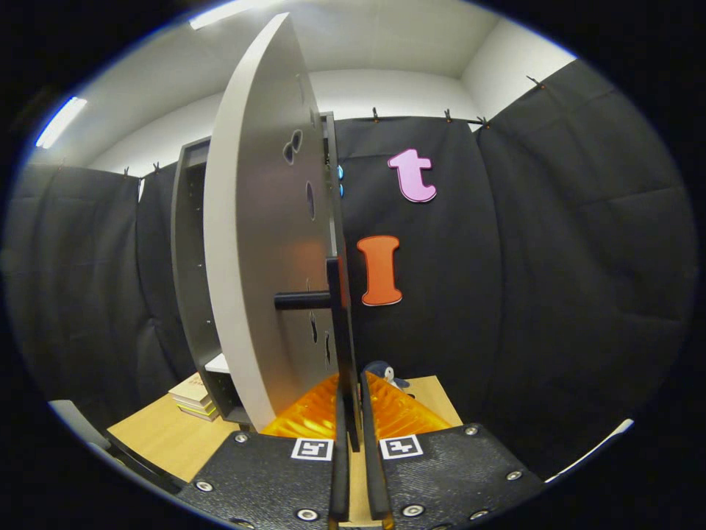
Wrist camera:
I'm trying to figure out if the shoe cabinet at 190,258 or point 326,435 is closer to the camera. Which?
Point 326,435.

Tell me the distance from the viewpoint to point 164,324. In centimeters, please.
91.7 cm.

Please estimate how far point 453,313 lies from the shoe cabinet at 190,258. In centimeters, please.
89.9 cm.

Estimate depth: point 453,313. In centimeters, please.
87.0 cm.

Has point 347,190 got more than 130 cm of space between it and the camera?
No.

